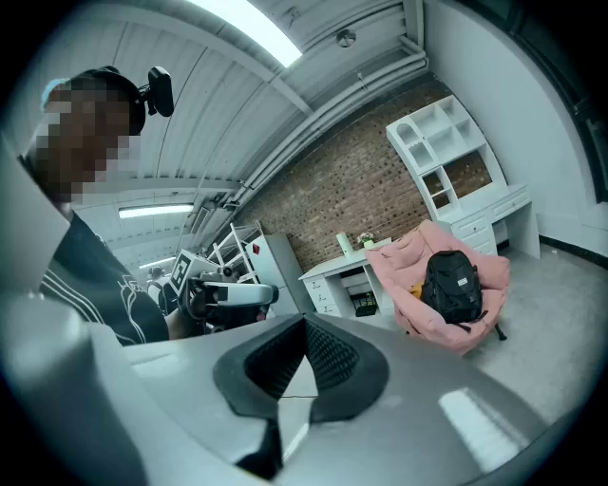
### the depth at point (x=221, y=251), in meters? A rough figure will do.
about 3.12 meters

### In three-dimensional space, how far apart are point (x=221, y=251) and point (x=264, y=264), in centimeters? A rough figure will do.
about 168 centimeters

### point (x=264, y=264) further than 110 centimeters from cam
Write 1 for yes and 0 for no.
1

